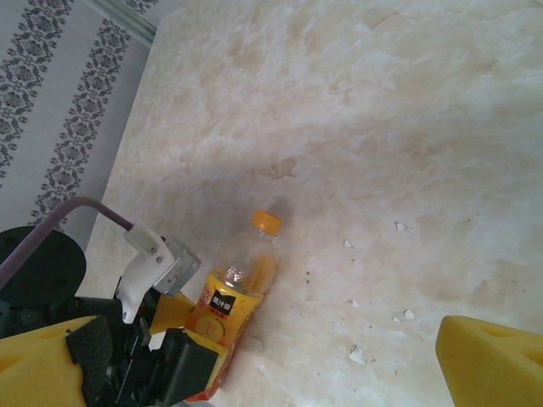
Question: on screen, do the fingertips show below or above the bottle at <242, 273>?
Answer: Below

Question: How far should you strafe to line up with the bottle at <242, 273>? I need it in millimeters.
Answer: Left by 29 millimeters

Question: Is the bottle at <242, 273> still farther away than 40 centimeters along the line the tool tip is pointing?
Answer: No

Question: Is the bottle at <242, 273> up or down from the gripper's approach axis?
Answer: Down

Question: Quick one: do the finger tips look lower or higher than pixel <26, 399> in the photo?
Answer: Higher

